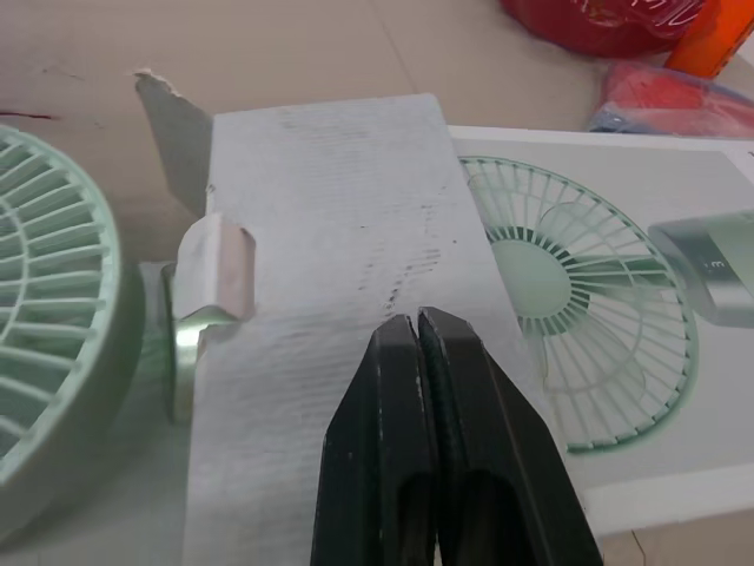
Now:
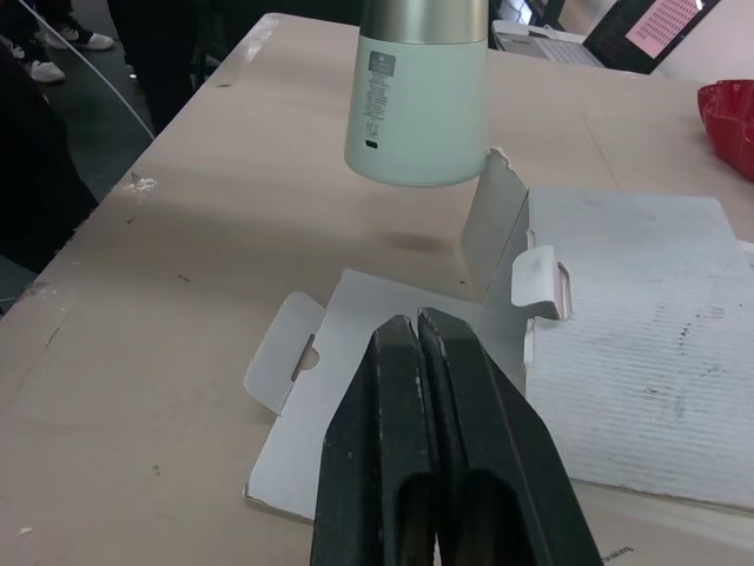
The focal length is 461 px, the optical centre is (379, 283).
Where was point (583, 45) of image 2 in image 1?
out of view
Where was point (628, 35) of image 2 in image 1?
out of view
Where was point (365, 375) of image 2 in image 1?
on the gripper
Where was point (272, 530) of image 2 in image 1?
out of view
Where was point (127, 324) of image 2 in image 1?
out of view
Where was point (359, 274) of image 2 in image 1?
hidden
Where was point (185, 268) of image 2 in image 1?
out of view
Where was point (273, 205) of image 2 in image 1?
out of view
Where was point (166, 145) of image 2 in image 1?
out of view
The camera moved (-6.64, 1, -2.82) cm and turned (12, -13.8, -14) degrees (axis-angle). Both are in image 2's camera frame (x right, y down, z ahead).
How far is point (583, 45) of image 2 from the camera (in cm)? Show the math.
In image 1: out of view, so can't triangulate
Estimated depth: about 91.5 cm
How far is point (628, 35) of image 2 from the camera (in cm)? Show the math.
In image 1: out of view, so can't triangulate
Estimated depth: about 82.6 cm
